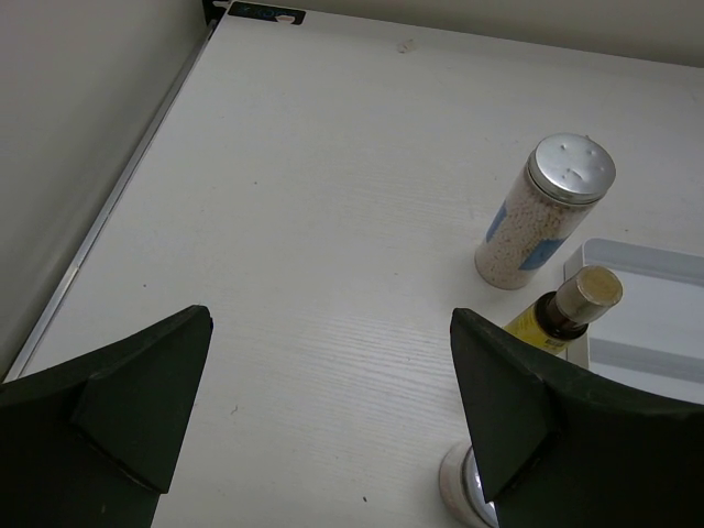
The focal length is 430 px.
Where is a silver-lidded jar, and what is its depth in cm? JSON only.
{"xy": [568, 175], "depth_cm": 29.8}
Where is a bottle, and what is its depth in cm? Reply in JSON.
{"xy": [558, 318], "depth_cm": 28.0}
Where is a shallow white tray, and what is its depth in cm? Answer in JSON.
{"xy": [646, 345], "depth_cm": 39.0}
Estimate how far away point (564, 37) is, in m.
0.60
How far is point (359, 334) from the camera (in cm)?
39.6
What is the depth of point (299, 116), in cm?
52.8
